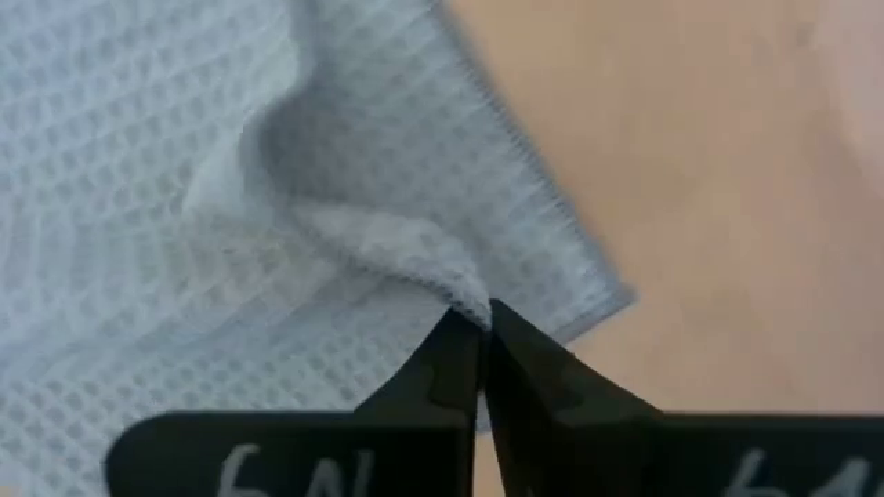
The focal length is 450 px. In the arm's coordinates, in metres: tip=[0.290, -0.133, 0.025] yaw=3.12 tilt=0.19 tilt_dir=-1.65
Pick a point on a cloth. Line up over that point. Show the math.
Cloth: at (278, 191)
Going straight down, the gripper lands at: (474, 292)
Offset right in the image ≈ -0.057 m
Offset up in the image ≈ 0.032 m
Image right, in the arm's axes = (cos(yaw), sin(yaw)) = (cos(3.12), sin(3.12)) = (-1.000, 0.022)
Image up, in the arm's axes = (-sin(yaw), cos(yaw)) = (-0.022, -1.000)
Move = offset right × image right + offset up × image up = -0.057 × (-1.000, 0.022) + 0.032 × (-0.022, -1.000) = (0.056, -0.033) m
Goal = tip + move = (0.290, -0.133) + (0.056, -0.033) = (0.346, -0.166) m
Length of the move = √(0.056² + (-0.033)²) = 0.065 m
Lined up to begin with (within 0.02 m)? 0.065 ≥ 0.02, so no
